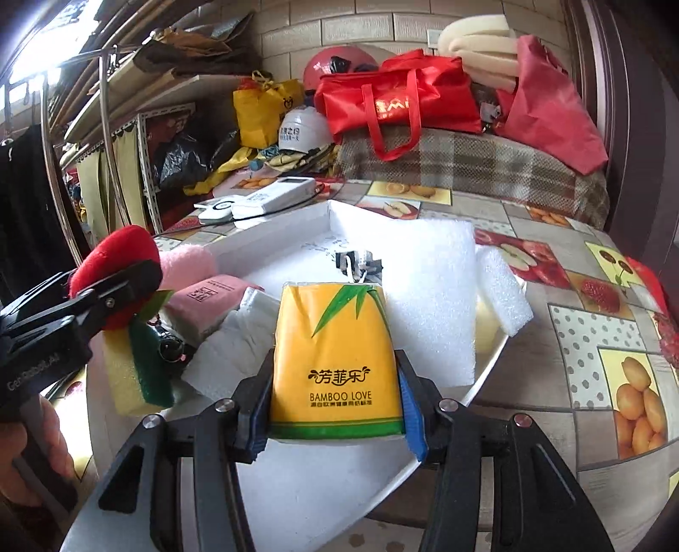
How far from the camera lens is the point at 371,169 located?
0.614 metres

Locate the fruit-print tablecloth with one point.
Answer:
[594, 340]

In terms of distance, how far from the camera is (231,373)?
0.137 metres

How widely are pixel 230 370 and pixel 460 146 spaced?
2.026 ft

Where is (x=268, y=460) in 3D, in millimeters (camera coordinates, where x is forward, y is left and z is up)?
(117, 37, -94)

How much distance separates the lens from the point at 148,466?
44 mm

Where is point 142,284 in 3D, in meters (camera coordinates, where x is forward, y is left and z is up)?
(0.111, 0.103, 0.002)

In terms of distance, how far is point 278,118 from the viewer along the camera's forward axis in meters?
0.715

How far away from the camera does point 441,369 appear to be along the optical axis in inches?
4.90

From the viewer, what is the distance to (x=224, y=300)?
0.560 feet

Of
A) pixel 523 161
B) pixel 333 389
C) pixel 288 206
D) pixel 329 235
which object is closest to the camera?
pixel 333 389

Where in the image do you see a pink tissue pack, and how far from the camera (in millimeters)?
(204, 302), 162 millimeters

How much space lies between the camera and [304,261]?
0.276m

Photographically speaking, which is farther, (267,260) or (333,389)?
(267,260)

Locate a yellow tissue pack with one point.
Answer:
(335, 357)

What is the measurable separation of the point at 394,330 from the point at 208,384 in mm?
108

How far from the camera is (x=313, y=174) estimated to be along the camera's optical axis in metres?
0.706

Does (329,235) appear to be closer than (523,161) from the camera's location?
Yes

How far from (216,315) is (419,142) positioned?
1.908 ft

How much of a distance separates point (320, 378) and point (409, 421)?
3.6 centimetres
